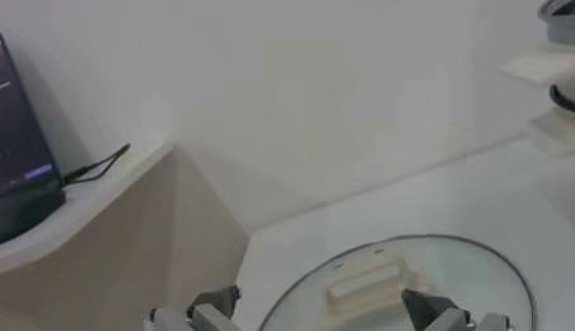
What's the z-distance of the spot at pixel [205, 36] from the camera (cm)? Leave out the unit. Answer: 64.1
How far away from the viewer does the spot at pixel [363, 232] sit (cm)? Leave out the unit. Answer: 57.0
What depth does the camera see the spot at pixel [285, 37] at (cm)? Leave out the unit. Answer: 62.9
